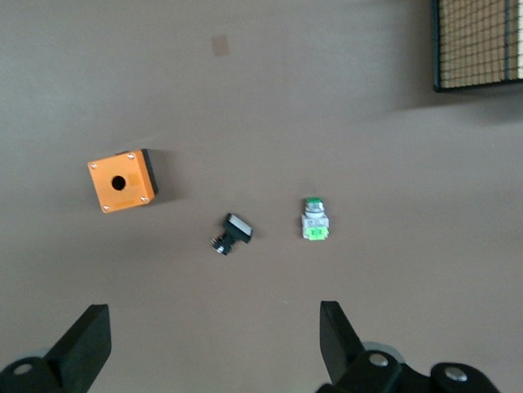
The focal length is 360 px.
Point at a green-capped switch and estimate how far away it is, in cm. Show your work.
Position in the image: (315, 222)
Opposite edges: (315, 197), (315, 240)
Size in the image = 240 − 197 = 43 px
Real size ≈ 6.8 cm
Distance = focal length × real size ÷ size in the image = 360 × 6.8 ÷ 43 = 56.9 cm
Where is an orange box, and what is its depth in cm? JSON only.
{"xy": [123, 180], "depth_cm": 51.7}
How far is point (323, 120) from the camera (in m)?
0.55
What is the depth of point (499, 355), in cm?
62.3
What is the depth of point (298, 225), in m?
0.58
